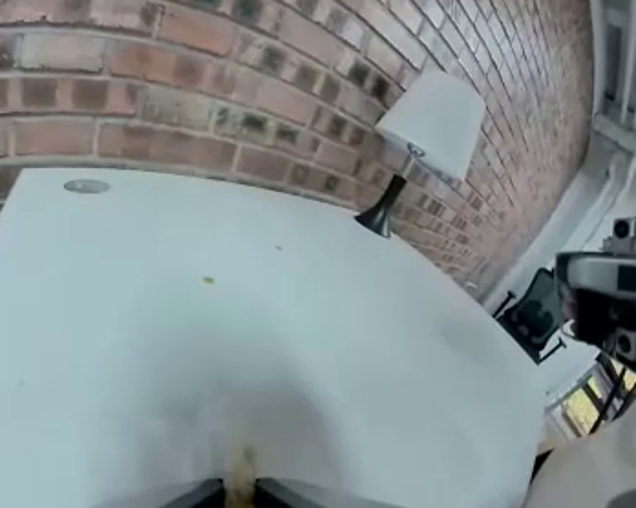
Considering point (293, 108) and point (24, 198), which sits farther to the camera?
point (293, 108)

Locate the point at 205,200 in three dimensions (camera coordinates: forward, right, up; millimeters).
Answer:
(377, -151, 82)

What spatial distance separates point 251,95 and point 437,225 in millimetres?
941

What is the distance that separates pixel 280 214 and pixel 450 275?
1527mm

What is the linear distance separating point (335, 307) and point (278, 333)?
0.09m

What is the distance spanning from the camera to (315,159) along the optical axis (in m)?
0.62

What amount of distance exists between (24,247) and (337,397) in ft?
0.86

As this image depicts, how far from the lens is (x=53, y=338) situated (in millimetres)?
98

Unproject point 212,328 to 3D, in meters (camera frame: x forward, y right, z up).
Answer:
(0.166, -0.067, -0.046)

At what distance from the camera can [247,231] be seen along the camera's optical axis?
0.34 meters

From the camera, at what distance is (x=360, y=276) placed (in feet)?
1.23

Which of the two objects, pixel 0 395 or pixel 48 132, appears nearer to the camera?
pixel 0 395

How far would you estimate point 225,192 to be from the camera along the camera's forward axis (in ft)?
1.47

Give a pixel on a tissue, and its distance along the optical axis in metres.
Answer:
[238,496], 0.081 metres

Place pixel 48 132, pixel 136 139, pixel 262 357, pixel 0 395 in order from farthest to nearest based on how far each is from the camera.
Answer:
pixel 136 139
pixel 48 132
pixel 262 357
pixel 0 395

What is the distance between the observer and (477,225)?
59.02 inches

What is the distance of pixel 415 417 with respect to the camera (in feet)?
0.62

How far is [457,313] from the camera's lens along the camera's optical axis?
18.59 inches
